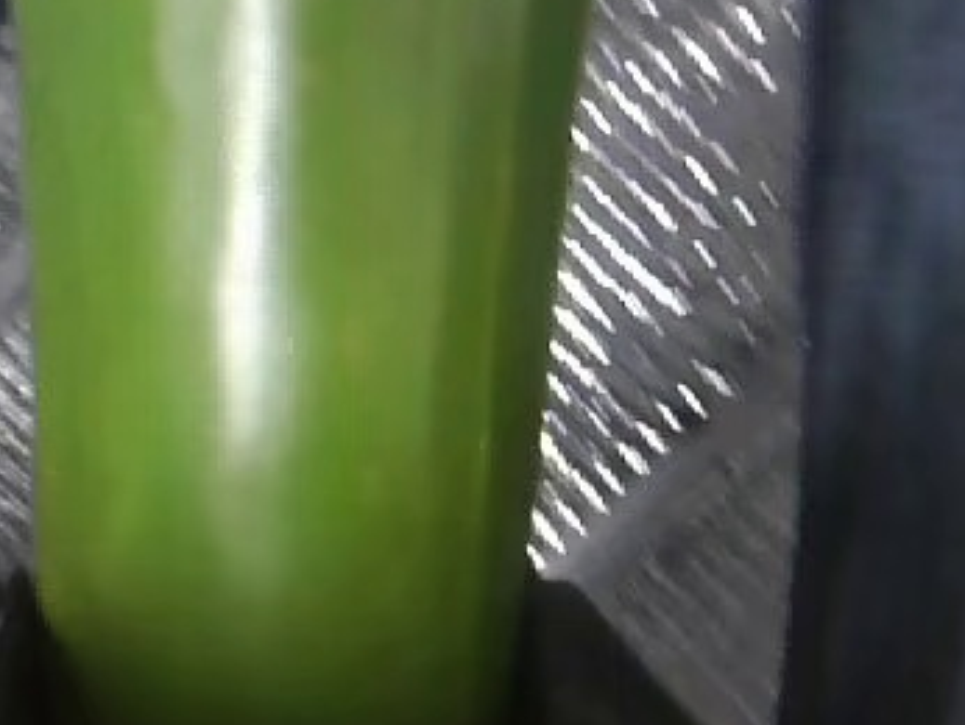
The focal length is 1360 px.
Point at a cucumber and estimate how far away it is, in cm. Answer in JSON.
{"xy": [280, 316], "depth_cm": 8.3}
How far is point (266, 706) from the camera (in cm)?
8.9
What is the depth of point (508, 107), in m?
0.084
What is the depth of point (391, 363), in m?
0.085
